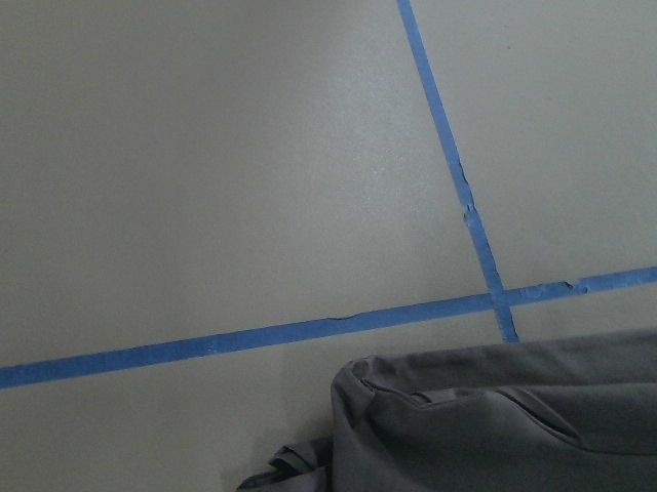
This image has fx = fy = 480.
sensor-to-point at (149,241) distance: 10 inches
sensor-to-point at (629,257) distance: 12 inches
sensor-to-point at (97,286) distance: 10 inches
